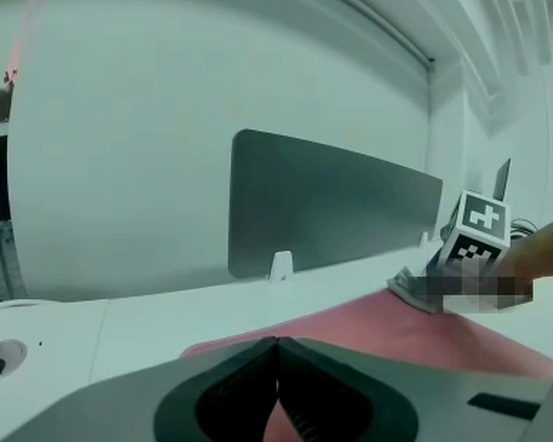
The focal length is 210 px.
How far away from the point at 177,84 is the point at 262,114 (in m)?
0.245

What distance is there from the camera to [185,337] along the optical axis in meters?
0.218

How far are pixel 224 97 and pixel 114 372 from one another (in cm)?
60.9

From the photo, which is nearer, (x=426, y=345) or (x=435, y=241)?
(x=426, y=345)

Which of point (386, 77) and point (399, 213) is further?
point (386, 77)

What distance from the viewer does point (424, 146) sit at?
1.076 meters

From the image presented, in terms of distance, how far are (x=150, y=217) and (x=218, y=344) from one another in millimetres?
406

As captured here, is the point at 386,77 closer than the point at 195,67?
No

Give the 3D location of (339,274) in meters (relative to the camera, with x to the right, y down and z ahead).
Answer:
(0.131, 0.110, 0.426)

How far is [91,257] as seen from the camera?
1.419ft

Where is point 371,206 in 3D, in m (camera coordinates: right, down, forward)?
(0.221, -0.036, 0.482)

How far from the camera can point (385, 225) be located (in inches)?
21.05

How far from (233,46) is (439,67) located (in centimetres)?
125.7

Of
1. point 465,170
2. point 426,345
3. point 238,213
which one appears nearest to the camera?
point 426,345

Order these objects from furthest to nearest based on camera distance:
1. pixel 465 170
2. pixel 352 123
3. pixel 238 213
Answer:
pixel 465 170 → pixel 352 123 → pixel 238 213

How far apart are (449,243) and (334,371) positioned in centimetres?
22.9

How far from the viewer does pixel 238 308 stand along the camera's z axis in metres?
0.288

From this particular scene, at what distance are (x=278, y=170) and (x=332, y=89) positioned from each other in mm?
563

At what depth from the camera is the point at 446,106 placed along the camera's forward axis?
976 millimetres

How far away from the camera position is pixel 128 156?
0.444m

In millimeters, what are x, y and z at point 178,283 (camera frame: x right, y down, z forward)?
(-274, 173, 558)

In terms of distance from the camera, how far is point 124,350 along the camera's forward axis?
180 millimetres

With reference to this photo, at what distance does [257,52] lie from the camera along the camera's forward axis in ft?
1.782
